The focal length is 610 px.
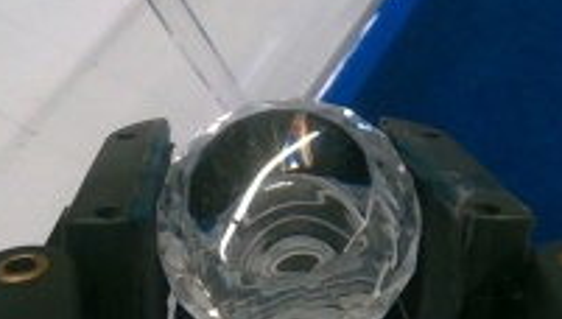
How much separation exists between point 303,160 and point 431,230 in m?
0.02

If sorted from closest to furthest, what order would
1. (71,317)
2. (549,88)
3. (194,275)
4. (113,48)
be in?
(71,317) → (194,275) → (549,88) → (113,48)

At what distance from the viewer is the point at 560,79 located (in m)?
0.16

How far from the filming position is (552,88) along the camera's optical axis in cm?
16.0

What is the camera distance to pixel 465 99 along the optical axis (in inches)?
6.31

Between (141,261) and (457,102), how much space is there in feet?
0.34

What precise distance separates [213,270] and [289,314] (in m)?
0.01

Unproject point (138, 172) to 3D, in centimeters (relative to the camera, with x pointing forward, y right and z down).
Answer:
(9.4, -2.2, 0.2)

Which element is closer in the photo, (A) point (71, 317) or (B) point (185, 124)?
(A) point (71, 317)

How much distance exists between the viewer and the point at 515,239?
0.274 feet

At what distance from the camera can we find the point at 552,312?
73 mm

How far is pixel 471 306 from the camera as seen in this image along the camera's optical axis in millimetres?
86

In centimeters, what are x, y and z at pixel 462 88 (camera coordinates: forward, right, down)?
(16.2, 4.7, -1.8)

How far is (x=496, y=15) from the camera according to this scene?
0.565 feet

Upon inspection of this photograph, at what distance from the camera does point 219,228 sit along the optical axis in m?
0.10

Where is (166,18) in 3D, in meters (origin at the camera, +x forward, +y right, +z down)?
(0.200, -0.038, -0.046)

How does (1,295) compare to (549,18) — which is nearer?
(1,295)

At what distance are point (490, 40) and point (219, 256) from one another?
0.359 feet

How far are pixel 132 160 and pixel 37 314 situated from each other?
0.118 feet

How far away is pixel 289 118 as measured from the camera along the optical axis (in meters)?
0.10

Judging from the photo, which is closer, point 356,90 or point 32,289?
point 32,289

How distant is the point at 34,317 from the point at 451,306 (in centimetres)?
5.7

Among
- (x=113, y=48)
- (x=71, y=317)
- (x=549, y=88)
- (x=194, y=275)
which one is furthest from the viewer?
(x=113, y=48)
